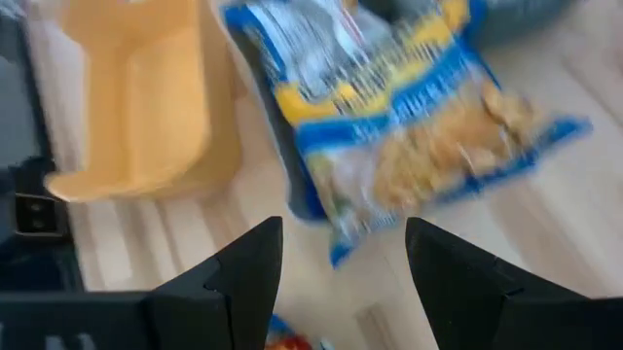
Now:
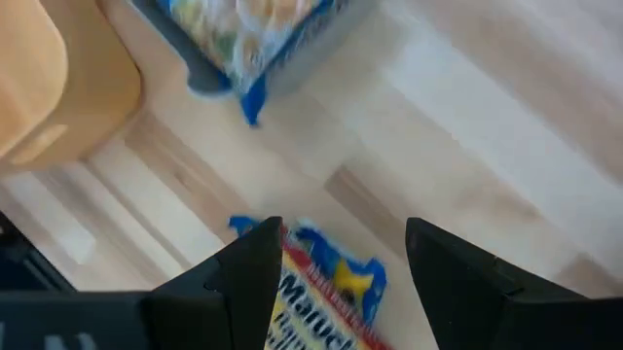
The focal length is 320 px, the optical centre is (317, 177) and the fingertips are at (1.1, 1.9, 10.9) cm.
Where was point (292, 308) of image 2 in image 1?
out of view
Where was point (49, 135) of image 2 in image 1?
[147, 190]
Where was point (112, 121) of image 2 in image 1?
[200, 182]
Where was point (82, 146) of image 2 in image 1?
[166, 196]
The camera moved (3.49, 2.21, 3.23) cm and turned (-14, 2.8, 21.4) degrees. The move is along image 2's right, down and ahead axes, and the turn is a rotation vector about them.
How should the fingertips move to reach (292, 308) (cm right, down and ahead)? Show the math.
Same point in image 1: out of view, so can't triangulate
Depth by eye: about 18.5 cm
Right of the camera = (x - centre x) * depth / focal length = (292 - 317) * 18.5 / 320 = -1.4 cm
Down from the camera = (y - centre y) * depth / focal length = (308 - 177) * 18.5 / 320 = 7.6 cm
From the fingertips = (right, down, depth) - fingertips = (-1.4, 7.6, 18.5) - (1.1, 1.9, 10.9) = (-2.5, 5.7, 7.6) cm
Between the fingers? no
